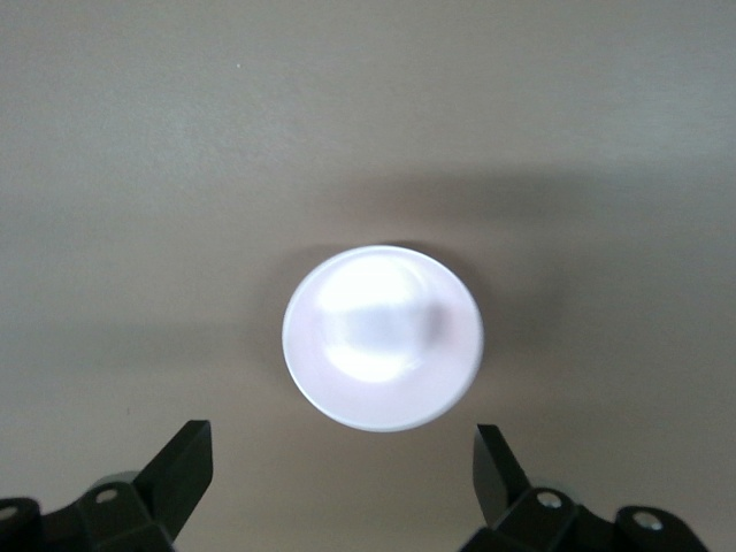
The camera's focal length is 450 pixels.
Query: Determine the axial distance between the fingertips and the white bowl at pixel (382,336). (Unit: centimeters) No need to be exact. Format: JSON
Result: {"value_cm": 14}
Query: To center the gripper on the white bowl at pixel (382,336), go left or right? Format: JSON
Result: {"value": "right"}
